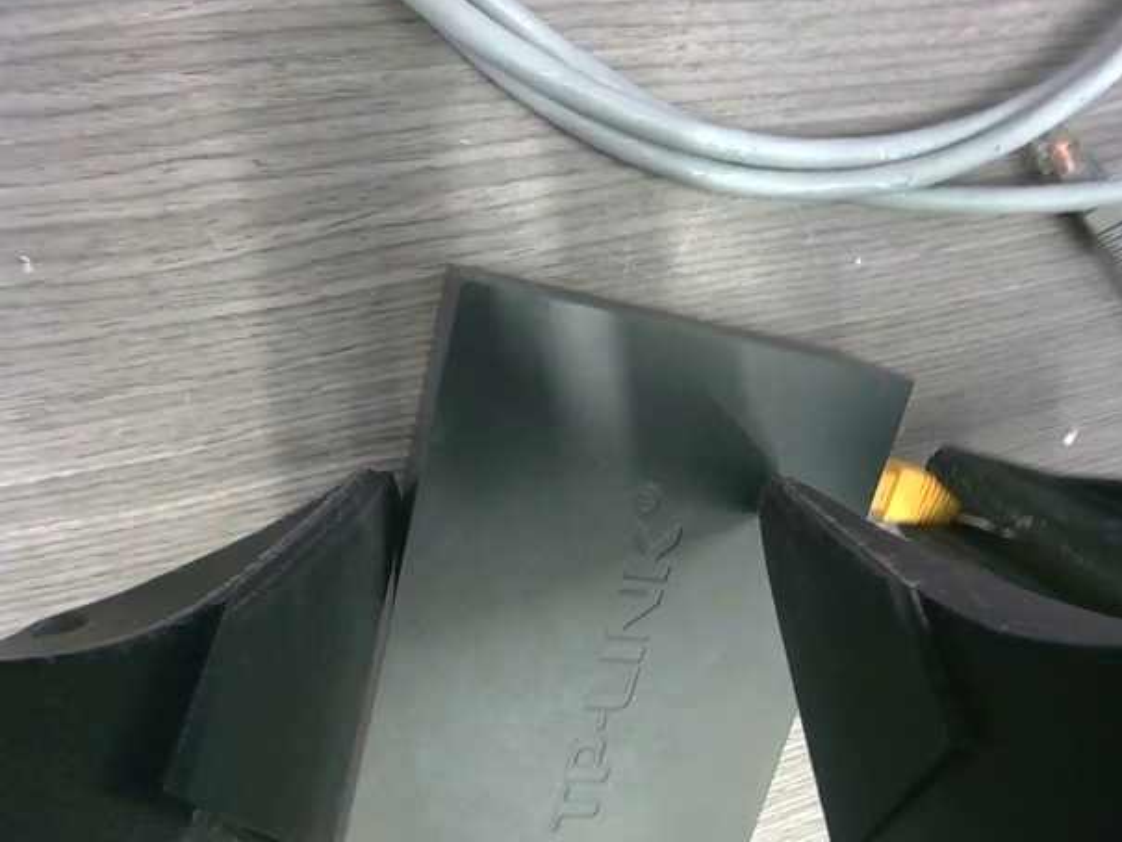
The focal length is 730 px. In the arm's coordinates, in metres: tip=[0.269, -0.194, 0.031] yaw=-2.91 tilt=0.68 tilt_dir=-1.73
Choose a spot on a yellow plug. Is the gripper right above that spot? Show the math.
Yellow plug: at (909, 497)
Going straight down, the gripper lands at: (579, 489)
Error right in the picture: about 0.082 m
Error up in the picture: about -0.012 m
Picture right, in the arm's axes = (cos(yaw), sin(yaw)) = (cos(-2.91), sin(-2.91)) = (-0.973, -0.230)
Picture up, in the arm's axes = (-sin(yaw), cos(yaw)) = (0.230, -0.973)
Move = error right * picture right + error up * picture up = 0.082 * (-0.973, -0.230) + (-0.012) * (0.230, -0.973) = (-0.083, -0.007) m
Target = tip + move = (0.269, -0.194) + (-0.083, -0.007) = (0.186, -0.201) m
Length of the move = sqrt((-0.083)^2 + (-0.007)^2) = 0.083 m
Lined up (within 0.02 m)? 0.083 >= 0.02, so no
